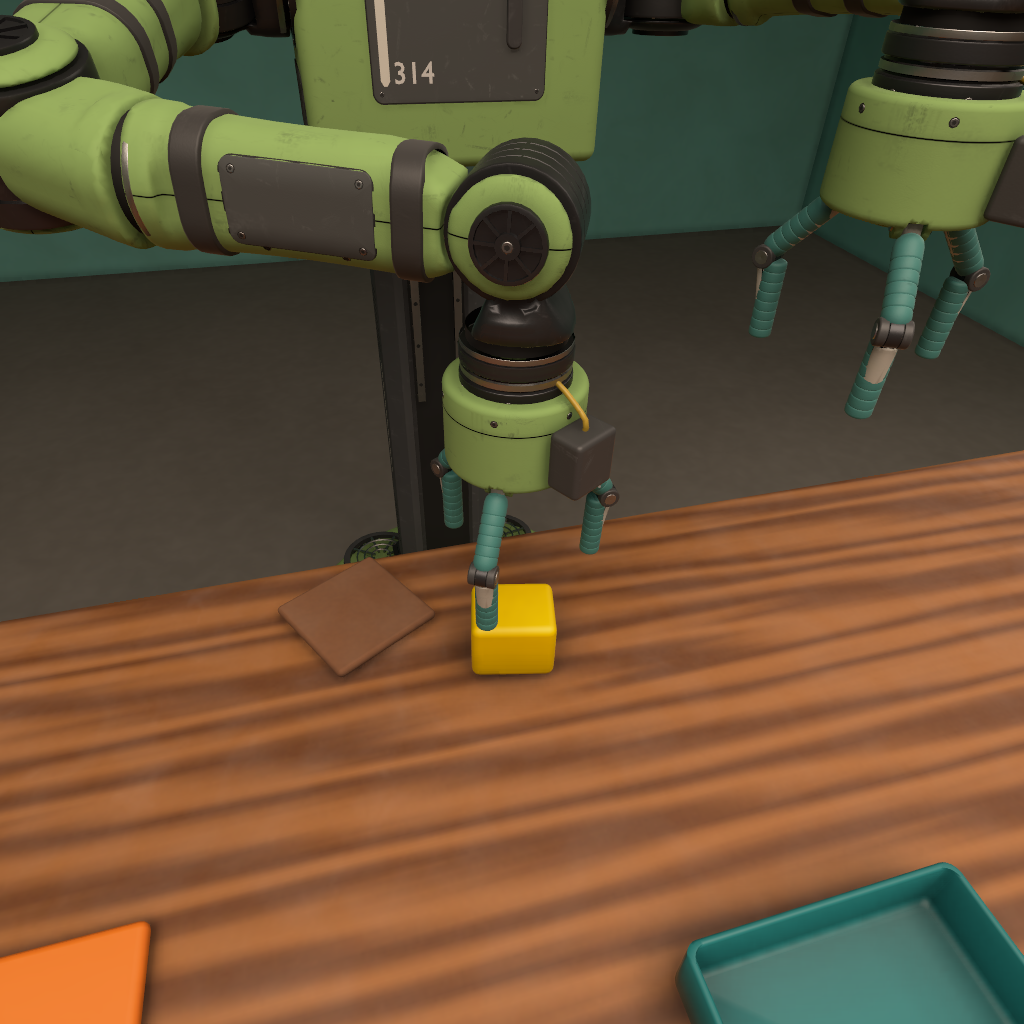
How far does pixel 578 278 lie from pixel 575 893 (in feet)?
9.639

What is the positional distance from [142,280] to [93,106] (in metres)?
3.031

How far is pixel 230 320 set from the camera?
2.652 meters

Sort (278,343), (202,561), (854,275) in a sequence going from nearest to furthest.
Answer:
(202,561) → (278,343) → (854,275)

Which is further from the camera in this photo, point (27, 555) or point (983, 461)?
point (27, 555)

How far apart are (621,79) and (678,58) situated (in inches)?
10.54

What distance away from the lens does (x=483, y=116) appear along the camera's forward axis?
25.52 inches

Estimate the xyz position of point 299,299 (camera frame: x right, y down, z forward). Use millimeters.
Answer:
(-850, -850, 2817)

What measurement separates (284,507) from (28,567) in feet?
1.884

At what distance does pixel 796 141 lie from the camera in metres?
3.435

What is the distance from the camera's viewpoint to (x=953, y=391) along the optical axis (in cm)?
234.4

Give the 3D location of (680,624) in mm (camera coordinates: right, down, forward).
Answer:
(133, 89, 558)

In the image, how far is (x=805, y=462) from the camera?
2.003 m

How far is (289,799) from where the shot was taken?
438 mm

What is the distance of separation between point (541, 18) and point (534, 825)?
0.646 metres

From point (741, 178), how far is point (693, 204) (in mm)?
263

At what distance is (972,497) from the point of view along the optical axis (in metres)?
0.695

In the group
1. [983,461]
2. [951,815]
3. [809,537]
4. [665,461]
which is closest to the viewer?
[951,815]

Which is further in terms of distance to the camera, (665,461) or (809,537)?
(665,461)

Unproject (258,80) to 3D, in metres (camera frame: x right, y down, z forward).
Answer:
(-0.974, -1.659, 2.706)

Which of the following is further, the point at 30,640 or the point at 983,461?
the point at 983,461

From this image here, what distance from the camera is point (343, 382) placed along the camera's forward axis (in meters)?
2.304

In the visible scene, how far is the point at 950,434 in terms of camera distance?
7.005 feet
